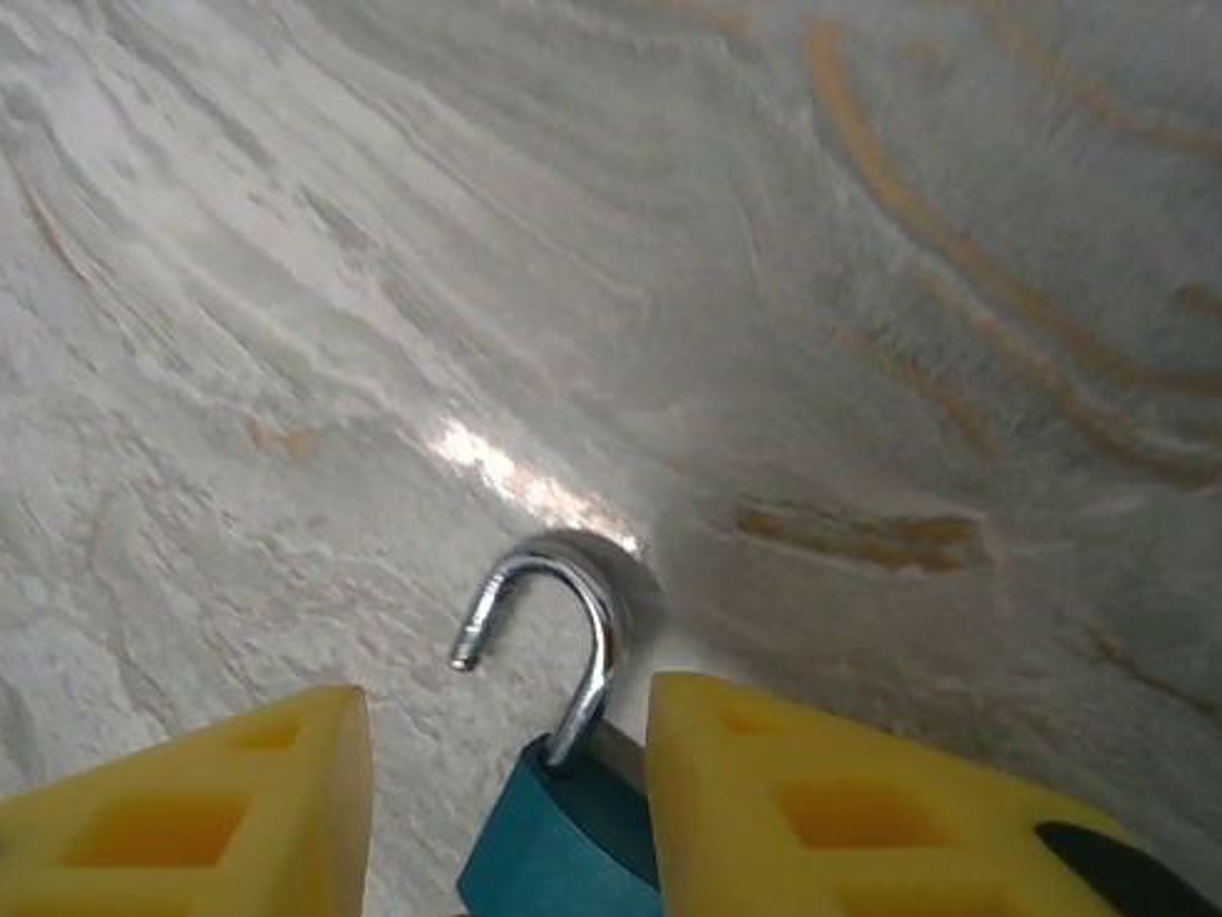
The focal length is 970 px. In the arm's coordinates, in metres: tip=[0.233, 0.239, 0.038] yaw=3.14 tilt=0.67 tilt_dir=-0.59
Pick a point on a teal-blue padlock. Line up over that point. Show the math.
Teal-blue padlock: at (570, 863)
Going straight down, the gripper lands at: (612, 650)
Error right in the image ≈ -0.002 m
Error up in the image ≈ -0.023 m
Image right, in the arm's axes = (cos(yaw), sin(yaw)) = (cos(3.14), sin(3.14)) = (-1.000, 0.002)
Image up, in the arm's axes = (-sin(yaw), cos(yaw)) = (-0.002, -1.000)
Move = error right · image right + error up · image up = -0.002 · (-1.000, 0.002) + (-0.023) · (-0.002, -1.000) = (0.002, 0.023) m
Goal = tip + move = (0.233, 0.239) + (0.002, 0.023) = (0.235, 0.262) m
Length of the move = √(0.002² + 0.023²) = 0.023 m
Lined up before moving (within 0.02 m)? 0.023 ≥ 0.02, so no
